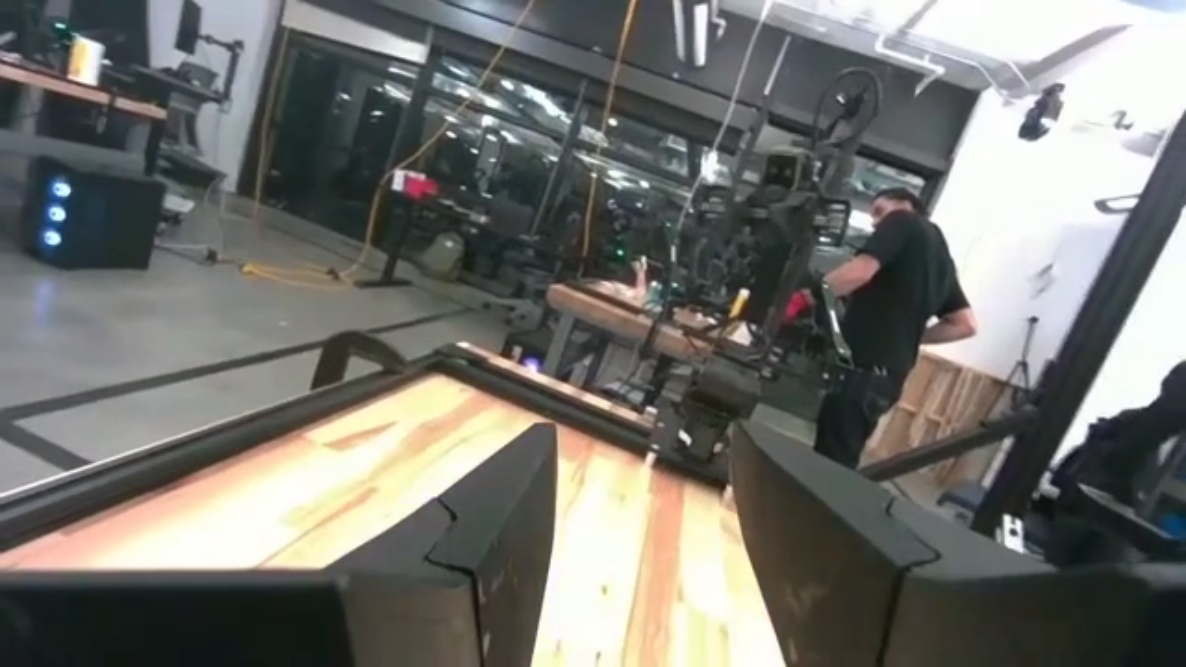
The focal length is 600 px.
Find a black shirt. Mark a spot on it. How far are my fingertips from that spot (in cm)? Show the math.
Where the fingertips would meet: at (652, 444), depth ≈ 11.0 cm
Black shirt: at (912, 293), depth ≈ 214.4 cm
Forward = object depth − fingertip depth = 214.4 − 11.0 = 203.4 cm
Right of the fingertips ≈ 112.3 cm
Down from the fingertips ≈ -18.3 cm
Distance = √(forward² + right² + down²) = √(203.4² + 112.3² + (-18.3)²) = 233.1 cm
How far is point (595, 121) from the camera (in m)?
4.790
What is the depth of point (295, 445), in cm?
50.8
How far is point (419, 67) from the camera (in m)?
4.835
